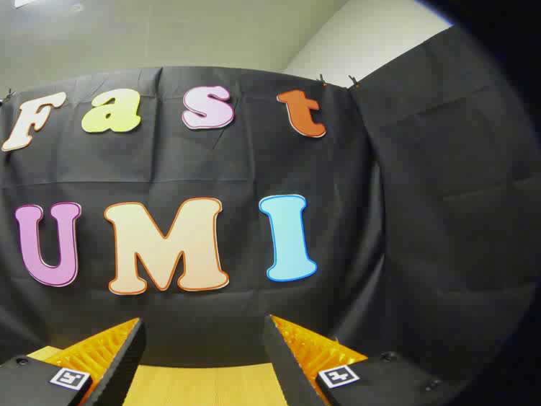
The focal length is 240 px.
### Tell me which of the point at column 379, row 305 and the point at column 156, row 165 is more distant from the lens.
The point at column 379, row 305

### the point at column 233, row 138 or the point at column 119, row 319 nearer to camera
The point at column 119, row 319

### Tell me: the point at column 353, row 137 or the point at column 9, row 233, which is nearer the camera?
The point at column 9, row 233

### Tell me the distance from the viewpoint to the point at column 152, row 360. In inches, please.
Approximately 19.9 in

